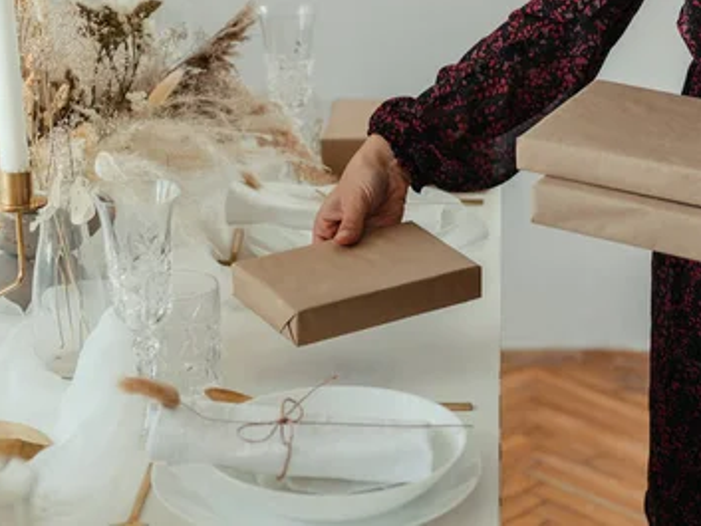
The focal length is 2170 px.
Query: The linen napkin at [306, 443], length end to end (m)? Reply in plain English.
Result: About 0.25 m, I think.
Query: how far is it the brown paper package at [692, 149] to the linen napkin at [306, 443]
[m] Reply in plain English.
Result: Close to 0.46 m.
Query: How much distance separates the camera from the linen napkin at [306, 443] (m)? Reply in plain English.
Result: The depth is 1.93 m.
